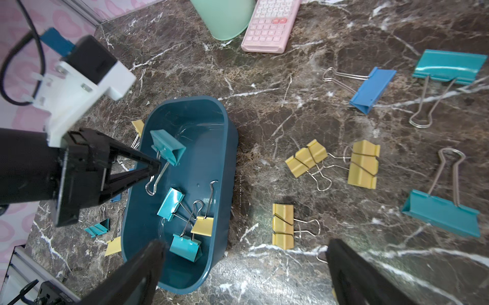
After spinning the image half a turn, is the teal binder clip at (x=433, y=214) on the left-hand side?
1) yes
2) no
1
Is it true or false that the pink calculator lies on the side of the teal binder clip at (x=433, y=214) opposite the left?
1) false
2) true
1
If the teal binder clip at (x=433, y=214) is ranked as more distant from the camera than the pink calculator, is that ranking correct or wrong?
1) correct
2) wrong
2
If this image had been mistakenly mirrored left-to-right, on which side of the pink calculator would the blue clip at (x=372, y=88) appear, left or right?
1) left
2) right
1
If the image were spun half a turn in its own plane, would the yellow binder clip at (x=282, y=220) lie to the right or left of the blue clip at (x=372, y=88)?
1) right
2) left
1
